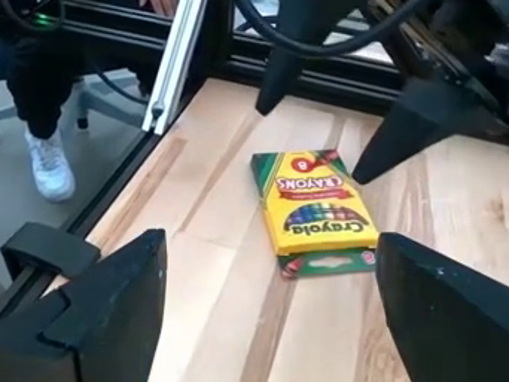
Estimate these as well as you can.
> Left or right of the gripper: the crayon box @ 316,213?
Right
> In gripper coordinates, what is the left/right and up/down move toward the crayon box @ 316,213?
5.1 centimetres right / 9.4 centimetres down
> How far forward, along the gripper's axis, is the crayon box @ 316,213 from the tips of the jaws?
21.3 centimetres
